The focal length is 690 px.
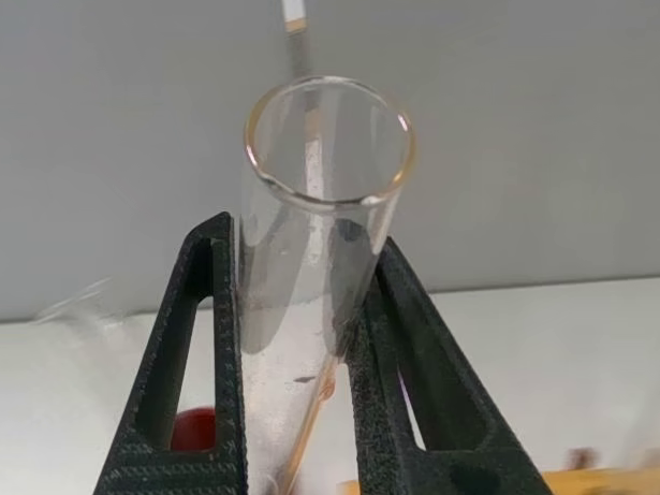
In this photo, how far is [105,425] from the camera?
0.420m

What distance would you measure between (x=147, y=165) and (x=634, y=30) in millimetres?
263

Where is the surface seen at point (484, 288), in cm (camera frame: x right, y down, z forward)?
(10.1, 2.8, 48.5)

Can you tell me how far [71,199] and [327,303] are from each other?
347mm

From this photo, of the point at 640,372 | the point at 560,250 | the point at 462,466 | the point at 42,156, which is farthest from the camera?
the point at 560,250

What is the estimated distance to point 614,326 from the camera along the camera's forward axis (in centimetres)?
45.4

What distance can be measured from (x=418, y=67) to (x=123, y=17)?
151mm

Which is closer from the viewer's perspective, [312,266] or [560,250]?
[312,266]

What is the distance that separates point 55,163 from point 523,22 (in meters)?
0.265

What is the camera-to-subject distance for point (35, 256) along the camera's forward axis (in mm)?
446

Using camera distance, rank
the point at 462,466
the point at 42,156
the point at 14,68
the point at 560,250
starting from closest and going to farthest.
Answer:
the point at 462,466 → the point at 14,68 → the point at 42,156 → the point at 560,250

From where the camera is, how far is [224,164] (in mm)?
402

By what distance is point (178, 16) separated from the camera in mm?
339

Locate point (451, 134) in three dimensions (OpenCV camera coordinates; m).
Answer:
(0.065, -0.062, 0.397)

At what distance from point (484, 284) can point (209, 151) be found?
0.680ft

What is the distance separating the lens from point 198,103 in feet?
1.224

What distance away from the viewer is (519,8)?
34.9 centimetres

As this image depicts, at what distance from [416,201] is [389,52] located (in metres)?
0.101

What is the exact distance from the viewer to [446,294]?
0.485 metres

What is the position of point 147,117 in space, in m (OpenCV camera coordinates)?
(-0.102, -0.073, 0.377)

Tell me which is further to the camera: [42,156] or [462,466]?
[42,156]

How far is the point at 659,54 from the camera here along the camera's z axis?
1.219 feet

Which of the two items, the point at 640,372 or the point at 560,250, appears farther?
the point at 560,250
